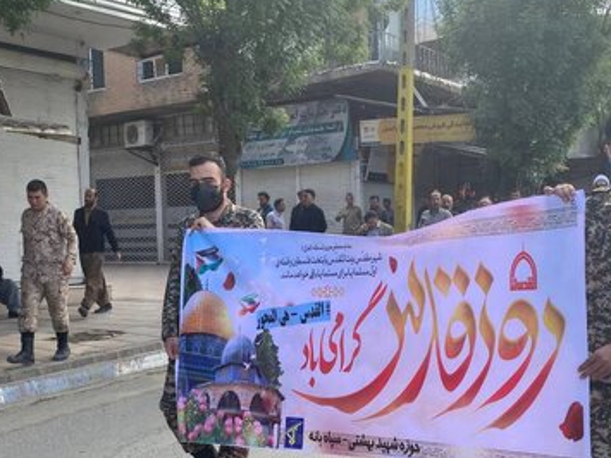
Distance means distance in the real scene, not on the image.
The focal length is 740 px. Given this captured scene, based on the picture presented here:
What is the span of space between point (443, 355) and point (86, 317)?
9244mm

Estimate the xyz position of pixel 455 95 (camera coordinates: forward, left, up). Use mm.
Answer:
(21148, -4268, 3768)

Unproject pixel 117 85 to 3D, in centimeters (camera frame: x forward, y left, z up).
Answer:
(2460, 586, 448)

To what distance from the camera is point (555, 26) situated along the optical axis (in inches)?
639

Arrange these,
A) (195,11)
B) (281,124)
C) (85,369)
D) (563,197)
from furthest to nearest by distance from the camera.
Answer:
(281,124), (195,11), (85,369), (563,197)

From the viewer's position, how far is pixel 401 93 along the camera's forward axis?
42.8 feet

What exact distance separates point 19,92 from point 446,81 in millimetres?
11640

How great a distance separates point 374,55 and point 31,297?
13305mm

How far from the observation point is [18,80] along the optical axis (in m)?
12.8

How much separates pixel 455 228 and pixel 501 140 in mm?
14879

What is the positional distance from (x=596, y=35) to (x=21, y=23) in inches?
511

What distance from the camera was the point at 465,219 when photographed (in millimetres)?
2994

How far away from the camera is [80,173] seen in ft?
44.8

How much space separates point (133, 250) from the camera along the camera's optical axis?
24564 millimetres

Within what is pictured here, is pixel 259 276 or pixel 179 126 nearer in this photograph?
pixel 259 276

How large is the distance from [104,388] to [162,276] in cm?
1193

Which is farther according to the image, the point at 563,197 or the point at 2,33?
the point at 2,33

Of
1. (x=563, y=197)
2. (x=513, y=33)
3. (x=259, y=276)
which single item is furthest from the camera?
(x=513, y=33)

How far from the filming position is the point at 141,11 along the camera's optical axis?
11.5m

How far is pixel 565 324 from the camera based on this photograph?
2.67m

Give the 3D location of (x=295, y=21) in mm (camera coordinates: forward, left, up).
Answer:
(9329, 105, 2504)

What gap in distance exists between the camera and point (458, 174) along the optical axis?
78.9ft

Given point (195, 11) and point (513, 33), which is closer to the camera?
point (195, 11)
